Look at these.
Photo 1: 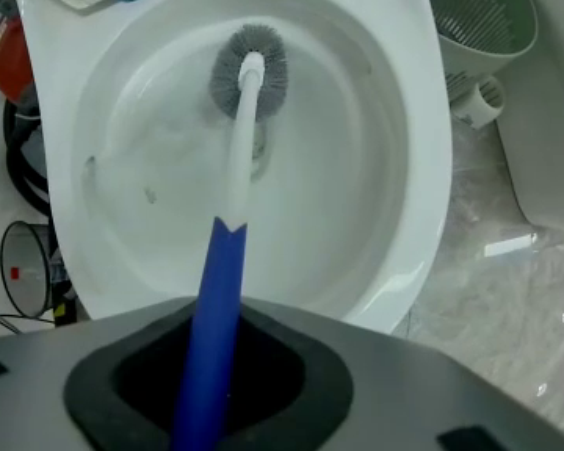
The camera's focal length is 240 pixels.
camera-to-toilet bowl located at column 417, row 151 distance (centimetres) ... 15.9
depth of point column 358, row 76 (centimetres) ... 21.0
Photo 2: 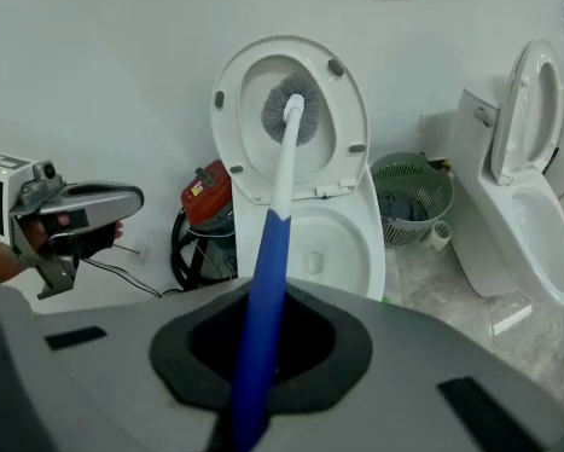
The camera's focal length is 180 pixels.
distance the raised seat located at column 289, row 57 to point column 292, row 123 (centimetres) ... 23.3
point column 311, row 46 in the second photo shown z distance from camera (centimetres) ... 24.7
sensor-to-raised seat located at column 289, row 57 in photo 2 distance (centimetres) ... 26.4
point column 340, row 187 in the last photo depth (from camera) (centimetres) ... 48.8
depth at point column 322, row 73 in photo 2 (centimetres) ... 28.1
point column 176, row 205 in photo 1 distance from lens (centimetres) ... 28.8
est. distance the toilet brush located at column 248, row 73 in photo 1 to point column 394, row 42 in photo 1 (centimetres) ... 13.1
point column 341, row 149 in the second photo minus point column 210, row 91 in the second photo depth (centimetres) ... -17.7
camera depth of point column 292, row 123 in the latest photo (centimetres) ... 17.5
